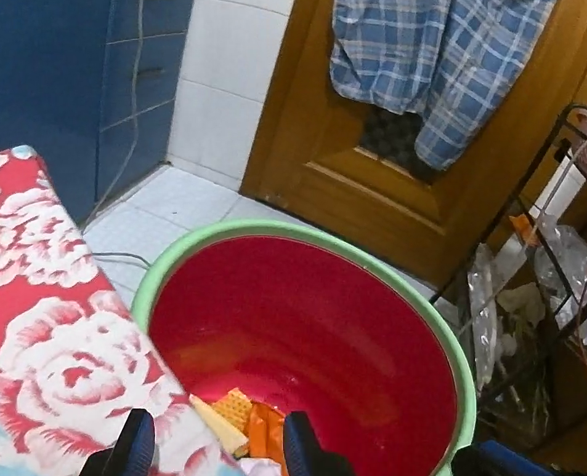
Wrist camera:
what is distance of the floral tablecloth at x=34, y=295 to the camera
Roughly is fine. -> The depth is 0.17 metres.
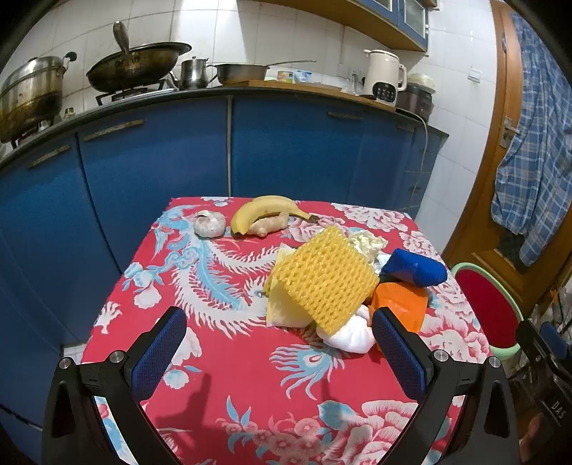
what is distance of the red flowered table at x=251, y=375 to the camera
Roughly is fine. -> The depth is 0.19 metres.
